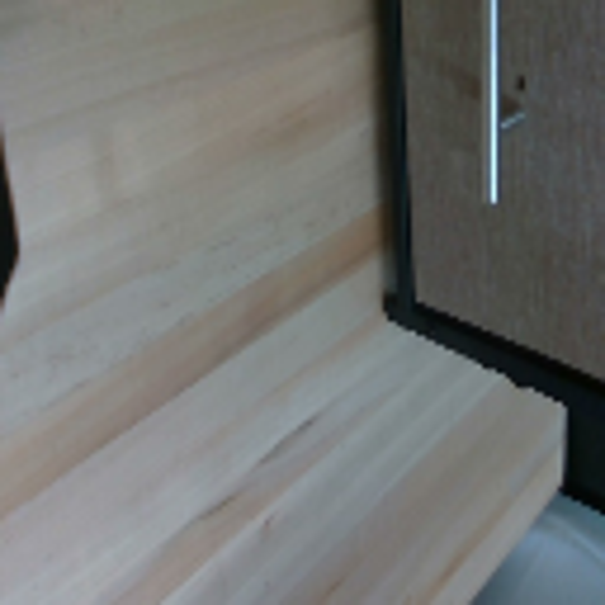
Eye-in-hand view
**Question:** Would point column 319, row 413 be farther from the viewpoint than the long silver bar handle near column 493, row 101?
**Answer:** yes

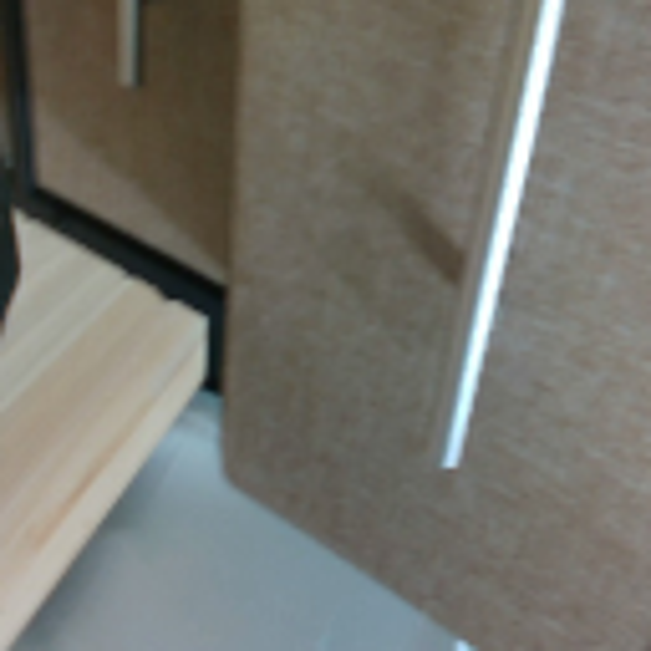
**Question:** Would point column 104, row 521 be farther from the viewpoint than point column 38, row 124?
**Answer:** yes

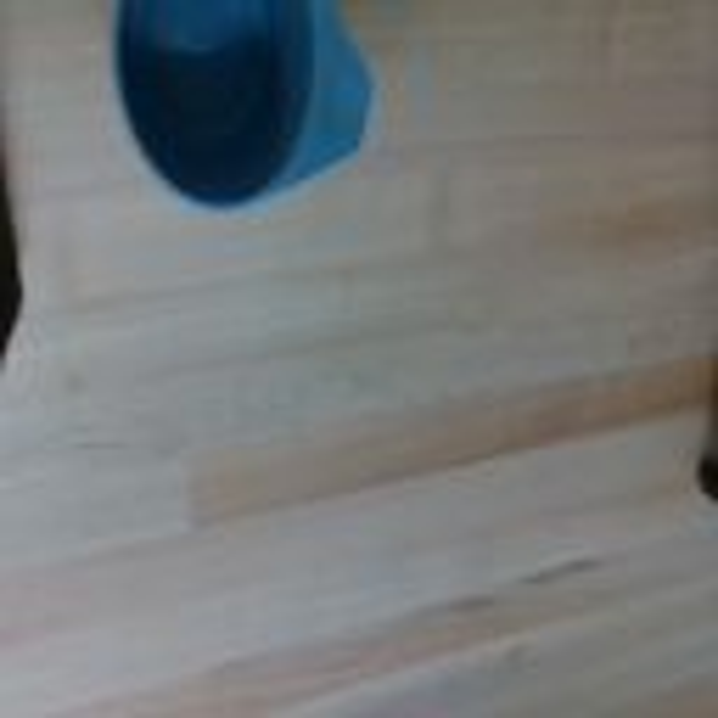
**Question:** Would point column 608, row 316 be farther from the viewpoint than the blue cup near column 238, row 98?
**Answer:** yes

